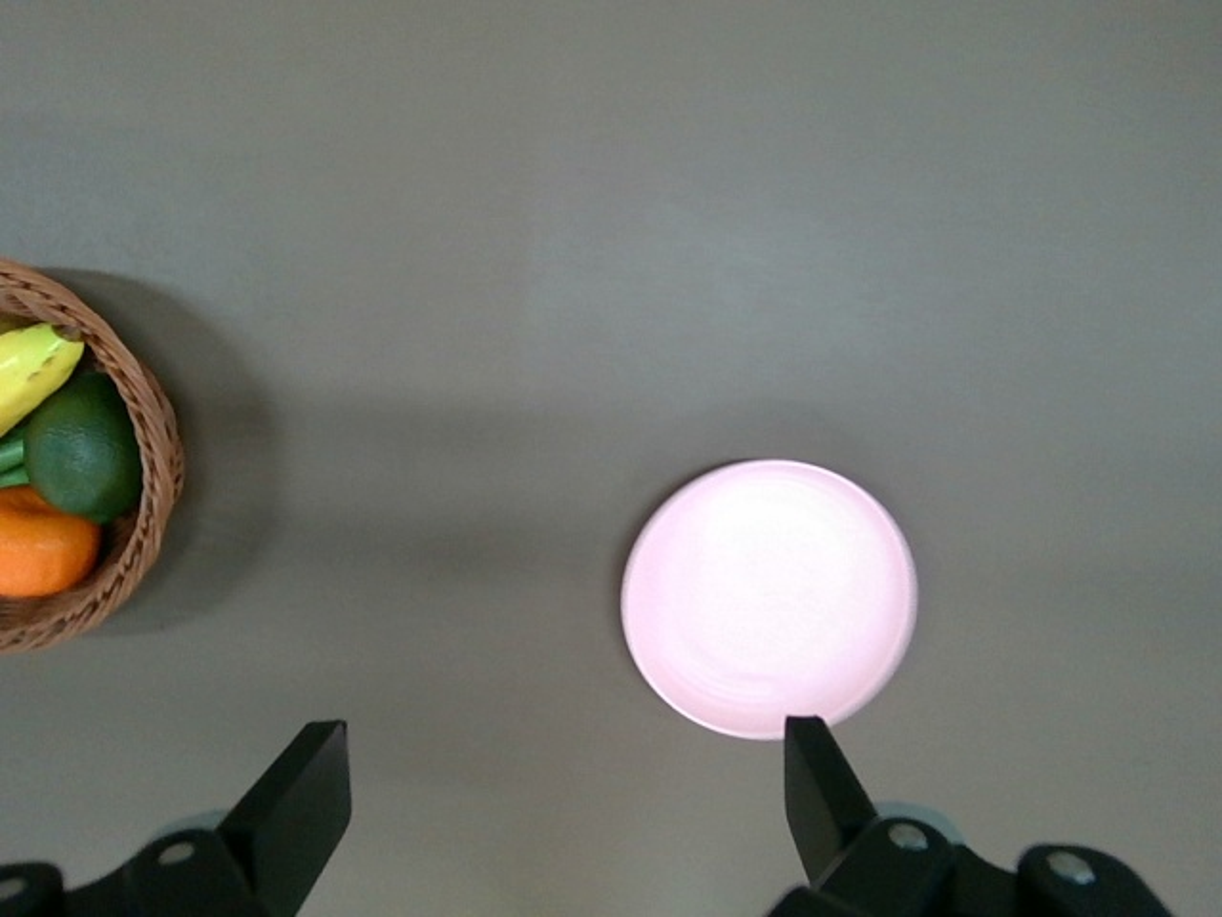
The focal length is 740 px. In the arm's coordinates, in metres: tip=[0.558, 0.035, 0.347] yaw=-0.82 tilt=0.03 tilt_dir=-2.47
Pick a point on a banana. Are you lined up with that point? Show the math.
Banana: pixel (41, 354)
Spot straight below the gripper: (596, 476)
Gap right in the picture ≈ -0.303 m
Gap up in the picture ≈ 0.086 m
Picture right, in the arm's axes = (cos(yaw), sin(yaw)) = (cos(-0.82), sin(-0.82)) = (0.682, -0.731)
Picture up, in the arm's axes = (-sin(yaw), cos(yaw)) = (0.731, 0.682)
Move = gap right × picture right + gap up × picture up = -0.303 × (0.682, -0.731) + 0.086 × (0.731, 0.682) = (-0.144, 0.280) m
New position = tip + move = (0.558, 0.035) + (-0.144, 0.280) = (0.414, 0.315) m
Distance to move = √((-0.144)² + 0.280²) = 0.315 m
Lined up (within 0.02 m)? 0.315 ≥ 0.02, so no
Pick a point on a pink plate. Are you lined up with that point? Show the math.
Pink plate: pixel (770, 597)
Spot straight below the gripper: (596, 476)
Gap right in the picture ≈ 0.119 m
Gap up in the picture ≈ -0.086 m
Picture right, in the arm's axes = (cos(yaw), sin(yaw)) = (cos(-0.82), sin(-0.82)) = (0.682, -0.731)
Picture up, in the arm's axes = (-sin(yaw), cos(yaw)) = (0.731, 0.682)
Move = gap right × picture right + gap up × picture up = 0.119 × (0.682, -0.731) + (-0.086) × (0.731, 0.682) = (0.018, -0.146) m
New position = tip + move = (0.558, 0.035) + (0.018, -0.146) = (0.576, -0.111) m
Distance to move = √(0.018² + (-0.146)²) = 0.147 m
Lined up (within 0.02 m)? 0.147 ≥ 0.02, so no
